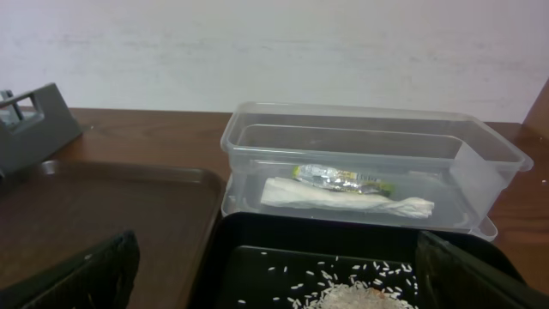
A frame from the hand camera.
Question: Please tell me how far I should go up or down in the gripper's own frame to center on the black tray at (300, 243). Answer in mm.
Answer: down by 138 mm

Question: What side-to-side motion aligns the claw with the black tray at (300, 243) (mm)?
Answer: right by 29 mm

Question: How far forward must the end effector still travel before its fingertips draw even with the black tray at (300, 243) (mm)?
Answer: 157 mm

